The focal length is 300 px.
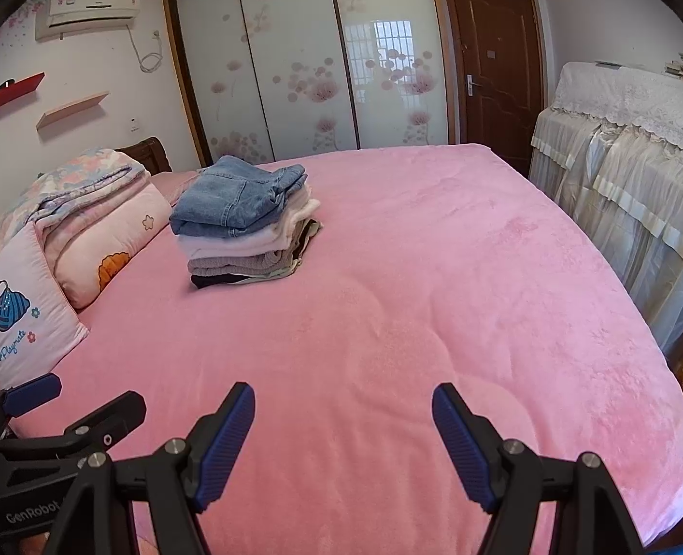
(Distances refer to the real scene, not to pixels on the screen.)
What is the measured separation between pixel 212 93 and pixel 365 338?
8.116 feet

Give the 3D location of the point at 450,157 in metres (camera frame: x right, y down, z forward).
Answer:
(0.500, -0.569, 1.229)

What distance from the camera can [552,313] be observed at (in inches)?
16.06

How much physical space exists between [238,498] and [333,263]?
1.557 ft

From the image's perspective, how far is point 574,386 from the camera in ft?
0.970

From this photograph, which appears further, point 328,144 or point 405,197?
point 328,144

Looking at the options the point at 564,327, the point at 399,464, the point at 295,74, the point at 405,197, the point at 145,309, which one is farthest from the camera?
the point at 295,74

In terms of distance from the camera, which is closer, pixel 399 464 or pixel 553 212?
pixel 399 464

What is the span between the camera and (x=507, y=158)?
97.06 inches

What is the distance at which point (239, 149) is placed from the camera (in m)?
2.239

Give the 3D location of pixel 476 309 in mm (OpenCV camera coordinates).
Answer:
(221, 49, 448)

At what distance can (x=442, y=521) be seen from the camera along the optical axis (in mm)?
214

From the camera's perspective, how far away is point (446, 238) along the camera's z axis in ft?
2.113

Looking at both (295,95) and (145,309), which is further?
(295,95)

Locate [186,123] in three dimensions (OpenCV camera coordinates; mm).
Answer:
(-1299, -1344, 2012)

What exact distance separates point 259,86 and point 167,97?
0.759 metres

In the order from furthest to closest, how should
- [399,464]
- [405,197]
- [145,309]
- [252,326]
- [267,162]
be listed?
[267,162]
[405,197]
[145,309]
[252,326]
[399,464]

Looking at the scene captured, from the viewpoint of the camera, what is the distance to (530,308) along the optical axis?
426 mm

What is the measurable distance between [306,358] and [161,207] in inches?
40.45

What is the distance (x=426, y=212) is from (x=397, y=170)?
44.9cm

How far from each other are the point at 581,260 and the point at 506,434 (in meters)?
0.471

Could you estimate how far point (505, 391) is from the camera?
0.323 m

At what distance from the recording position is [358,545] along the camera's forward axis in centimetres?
20.9
